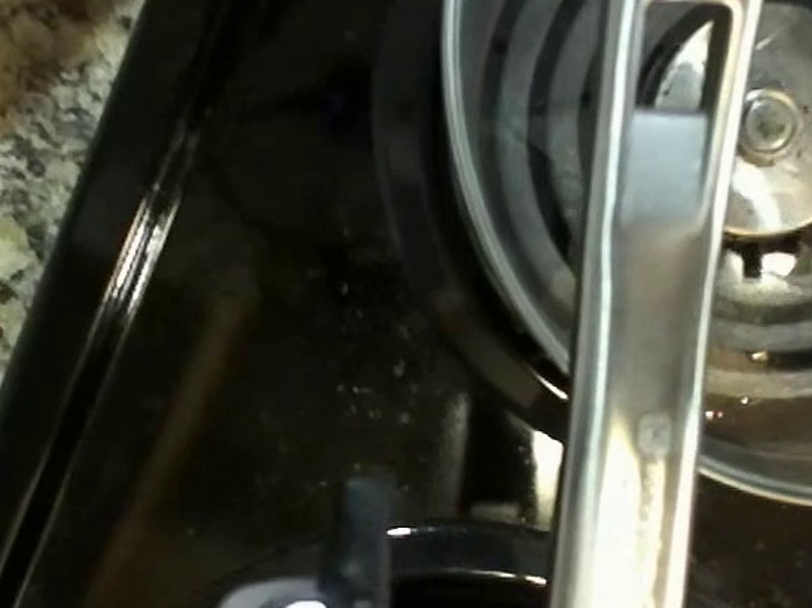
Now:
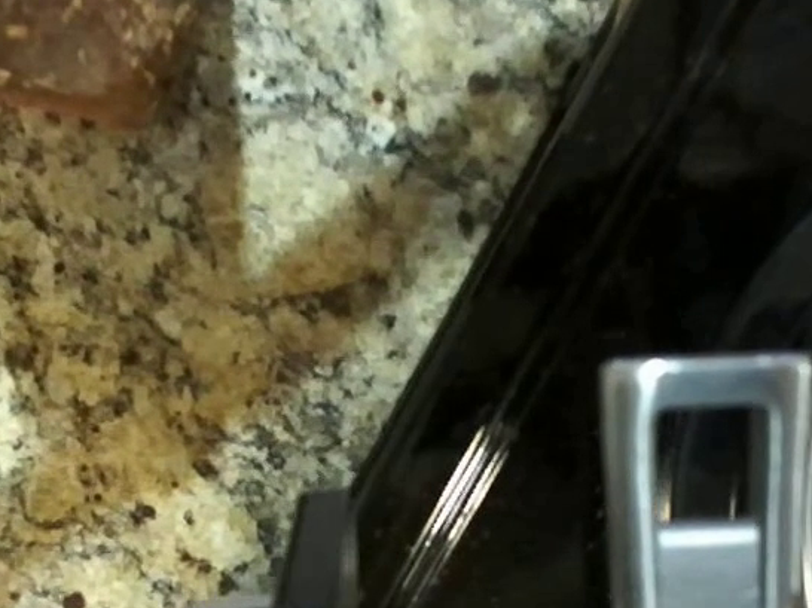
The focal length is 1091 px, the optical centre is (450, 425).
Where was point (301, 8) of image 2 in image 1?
out of view
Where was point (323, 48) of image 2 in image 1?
out of view
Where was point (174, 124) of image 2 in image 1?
out of view
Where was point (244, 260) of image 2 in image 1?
out of view
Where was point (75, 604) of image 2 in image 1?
out of view
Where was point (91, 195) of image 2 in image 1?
out of view
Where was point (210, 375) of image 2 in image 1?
out of view
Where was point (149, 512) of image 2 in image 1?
out of view
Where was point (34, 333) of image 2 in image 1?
out of view
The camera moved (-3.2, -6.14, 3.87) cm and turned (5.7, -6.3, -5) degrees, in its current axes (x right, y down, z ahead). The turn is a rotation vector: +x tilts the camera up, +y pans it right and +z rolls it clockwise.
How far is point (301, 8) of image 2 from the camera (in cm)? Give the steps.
In image 1: out of view, so can't triangulate
Depth by eye ~ 27.9 cm
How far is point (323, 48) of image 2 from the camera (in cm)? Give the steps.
In image 1: out of view, so can't triangulate
Depth by eye ~ 28.0 cm
